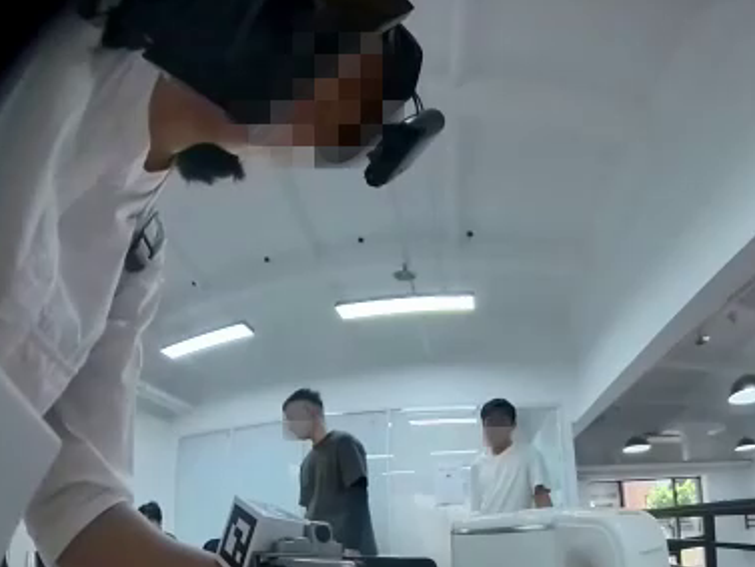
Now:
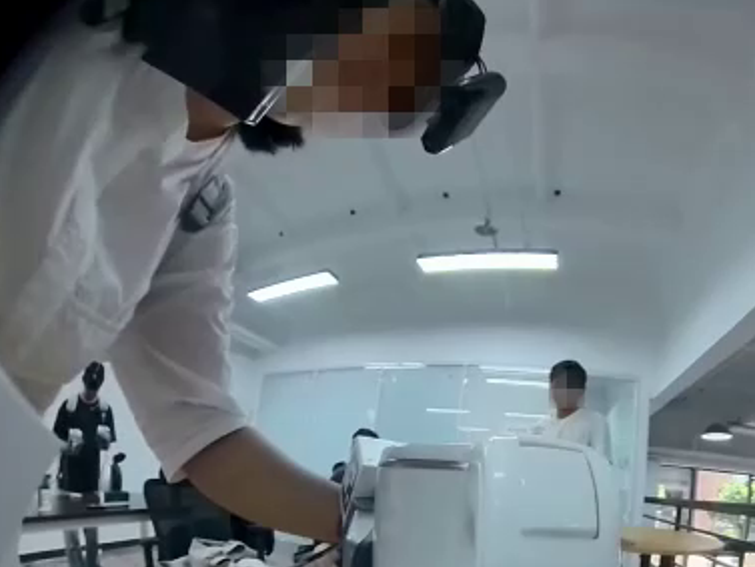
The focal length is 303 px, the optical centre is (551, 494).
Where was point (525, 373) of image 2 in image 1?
[448, 412]
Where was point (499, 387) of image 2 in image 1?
[424, 428]
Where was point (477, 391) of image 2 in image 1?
[402, 434]
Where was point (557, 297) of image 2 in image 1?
[475, 335]
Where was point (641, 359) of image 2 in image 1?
[559, 386]
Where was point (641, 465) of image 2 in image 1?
[572, 486]
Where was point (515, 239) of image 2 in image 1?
[433, 282]
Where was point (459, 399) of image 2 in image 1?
[386, 445]
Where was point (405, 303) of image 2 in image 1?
[324, 352]
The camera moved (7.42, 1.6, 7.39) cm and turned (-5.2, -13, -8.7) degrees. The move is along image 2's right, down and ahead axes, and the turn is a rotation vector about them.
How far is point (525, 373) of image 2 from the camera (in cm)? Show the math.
Same point in image 1: (448, 412)
Lens distortion: small
With the camera's turn undone = (448, 412) rotated by (5.2, 13, 8.7) degrees = (533, 377)
Disparity in x = 533 - 525 = 8 px, too small to triangulate
Depth by eye ≈ 350.5 cm
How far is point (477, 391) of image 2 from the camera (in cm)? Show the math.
Same point in image 1: (402, 434)
Lens distortion: too large to triangulate
Depth by eye ≈ 350.4 cm
